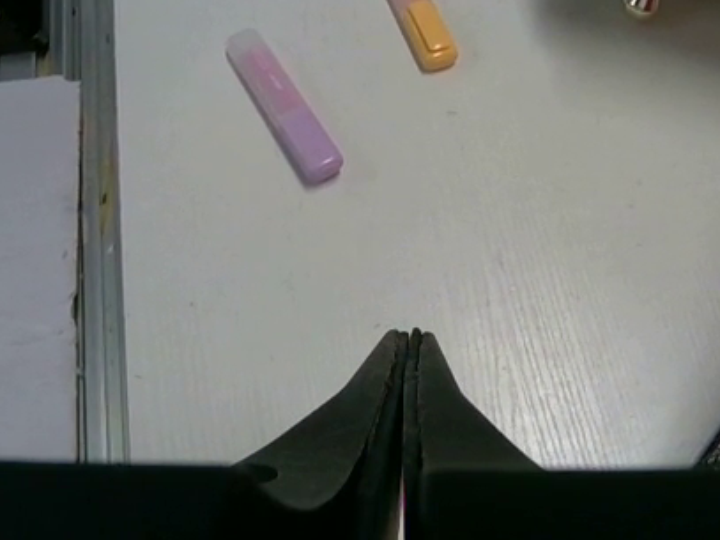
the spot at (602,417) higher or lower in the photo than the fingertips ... lower
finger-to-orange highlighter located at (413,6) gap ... 351mm
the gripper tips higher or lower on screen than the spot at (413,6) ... lower
